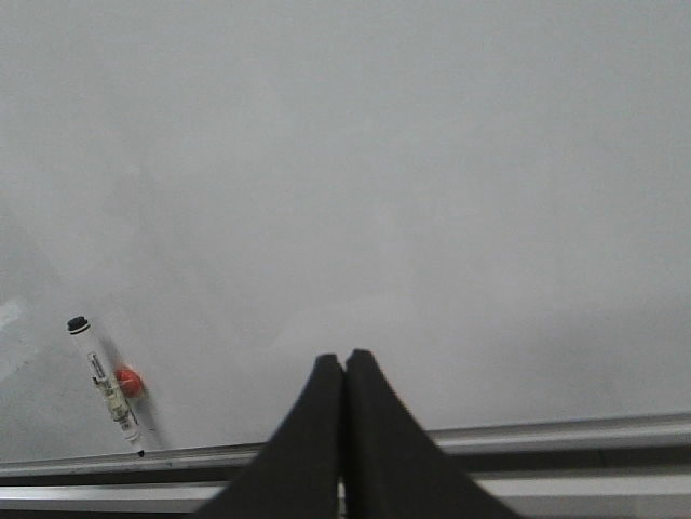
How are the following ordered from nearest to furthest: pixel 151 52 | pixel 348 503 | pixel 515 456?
pixel 348 503 → pixel 151 52 → pixel 515 456

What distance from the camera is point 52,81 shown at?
0.334 meters

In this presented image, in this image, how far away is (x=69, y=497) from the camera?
600 millimetres

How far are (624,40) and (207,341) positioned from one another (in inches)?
12.72

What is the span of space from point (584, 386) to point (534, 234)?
0.099 meters

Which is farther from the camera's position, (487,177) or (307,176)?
(307,176)

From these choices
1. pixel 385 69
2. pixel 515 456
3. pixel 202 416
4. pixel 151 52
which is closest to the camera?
pixel 385 69

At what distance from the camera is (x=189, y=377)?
1.402 feet

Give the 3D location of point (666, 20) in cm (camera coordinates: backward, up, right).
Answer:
(-21.1, 9.0, 12.5)

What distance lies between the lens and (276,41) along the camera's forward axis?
0.887ft

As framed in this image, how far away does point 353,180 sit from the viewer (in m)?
0.292

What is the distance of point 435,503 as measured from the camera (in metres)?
0.061

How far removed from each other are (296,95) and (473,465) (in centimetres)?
27.2

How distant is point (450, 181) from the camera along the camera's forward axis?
0.273 meters

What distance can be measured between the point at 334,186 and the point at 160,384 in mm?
258

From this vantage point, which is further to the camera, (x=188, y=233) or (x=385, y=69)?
(x=188, y=233)

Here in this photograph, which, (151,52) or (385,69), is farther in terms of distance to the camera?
(151,52)

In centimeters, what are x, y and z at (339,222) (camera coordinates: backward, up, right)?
(-30.8, 1.5, -0.6)

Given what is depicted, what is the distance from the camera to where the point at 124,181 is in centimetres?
35.3

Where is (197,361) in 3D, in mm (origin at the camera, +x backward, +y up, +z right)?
(-414, -88, -119)

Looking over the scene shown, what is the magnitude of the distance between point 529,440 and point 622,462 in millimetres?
55

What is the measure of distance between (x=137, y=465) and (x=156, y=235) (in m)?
0.272

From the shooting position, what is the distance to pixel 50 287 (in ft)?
1.437
